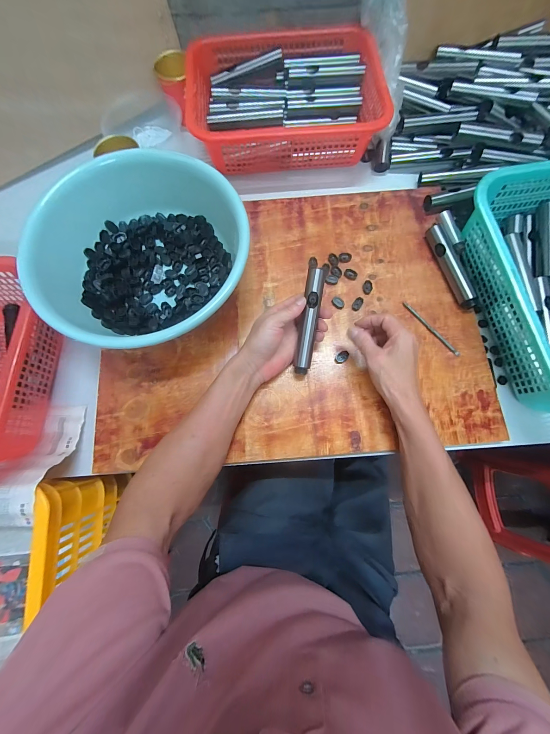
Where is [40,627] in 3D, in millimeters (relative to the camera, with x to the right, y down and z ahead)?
(-183, 203, 202)

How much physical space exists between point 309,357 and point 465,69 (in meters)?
0.582

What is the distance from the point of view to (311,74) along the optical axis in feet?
1.552

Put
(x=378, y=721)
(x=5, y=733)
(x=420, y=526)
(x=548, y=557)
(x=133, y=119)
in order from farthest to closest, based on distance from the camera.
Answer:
1. (x=548, y=557)
2. (x=133, y=119)
3. (x=420, y=526)
4. (x=378, y=721)
5. (x=5, y=733)

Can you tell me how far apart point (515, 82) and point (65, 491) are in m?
0.977

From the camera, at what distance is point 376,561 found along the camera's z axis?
49.3cm

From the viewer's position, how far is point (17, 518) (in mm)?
320

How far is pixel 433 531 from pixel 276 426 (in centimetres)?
23.7

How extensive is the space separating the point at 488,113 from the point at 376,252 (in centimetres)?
32.1

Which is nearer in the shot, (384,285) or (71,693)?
(71,693)

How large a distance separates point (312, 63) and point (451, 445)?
0.691 meters

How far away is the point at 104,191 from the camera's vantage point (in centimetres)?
39.9

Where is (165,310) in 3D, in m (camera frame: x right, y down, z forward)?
(-0.174, -0.091, 0.415)

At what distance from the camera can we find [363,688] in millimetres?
229

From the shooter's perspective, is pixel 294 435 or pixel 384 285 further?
pixel 384 285

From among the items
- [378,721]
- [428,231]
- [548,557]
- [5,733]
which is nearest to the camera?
[5,733]

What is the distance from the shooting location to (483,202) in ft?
1.222

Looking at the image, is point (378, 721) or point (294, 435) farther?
point (294, 435)

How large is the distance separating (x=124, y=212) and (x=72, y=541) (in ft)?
1.677

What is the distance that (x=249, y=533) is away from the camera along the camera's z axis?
1.528ft

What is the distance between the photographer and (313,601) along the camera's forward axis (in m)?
0.338

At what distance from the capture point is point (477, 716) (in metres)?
0.210

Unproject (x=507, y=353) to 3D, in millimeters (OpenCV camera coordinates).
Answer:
(358, -21, 400)
